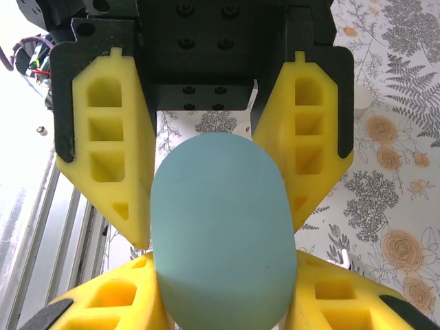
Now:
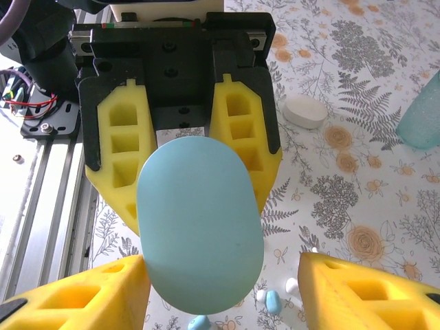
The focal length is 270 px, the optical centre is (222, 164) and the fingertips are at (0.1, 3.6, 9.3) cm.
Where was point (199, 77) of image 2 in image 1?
[246, 52]
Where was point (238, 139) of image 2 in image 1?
[301, 135]
